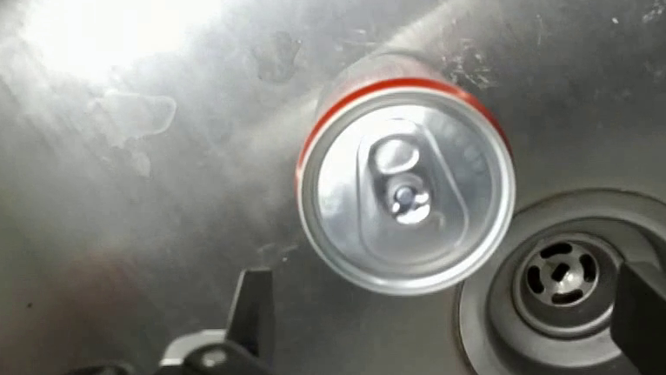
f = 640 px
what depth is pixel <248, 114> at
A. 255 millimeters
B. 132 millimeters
A.
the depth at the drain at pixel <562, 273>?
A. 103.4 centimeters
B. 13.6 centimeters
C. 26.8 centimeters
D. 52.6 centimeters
C.
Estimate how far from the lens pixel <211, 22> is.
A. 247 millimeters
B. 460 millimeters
A.
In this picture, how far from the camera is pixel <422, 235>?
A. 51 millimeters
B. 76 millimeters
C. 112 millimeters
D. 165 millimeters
D.
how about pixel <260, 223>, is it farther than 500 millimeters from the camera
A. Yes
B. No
B.
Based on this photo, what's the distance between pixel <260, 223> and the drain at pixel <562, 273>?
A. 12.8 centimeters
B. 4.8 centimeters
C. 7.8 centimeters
A.
